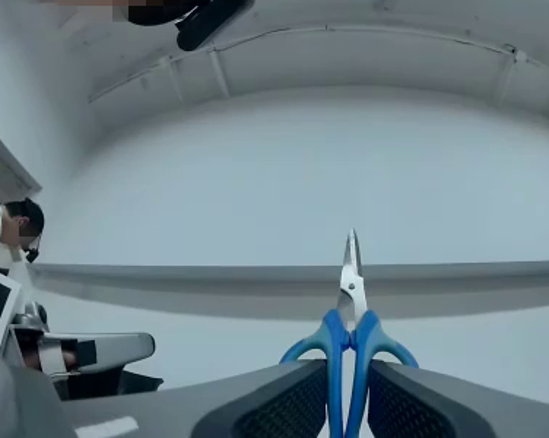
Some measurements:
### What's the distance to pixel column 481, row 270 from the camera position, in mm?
587 millimeters

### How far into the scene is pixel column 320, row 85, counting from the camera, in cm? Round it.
170 centimeters

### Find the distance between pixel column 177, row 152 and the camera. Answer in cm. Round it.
151 centimeters

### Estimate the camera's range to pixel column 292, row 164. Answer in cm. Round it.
110 centimeters

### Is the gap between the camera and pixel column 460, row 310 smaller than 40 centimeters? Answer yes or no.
No

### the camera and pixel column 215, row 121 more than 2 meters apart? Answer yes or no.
No

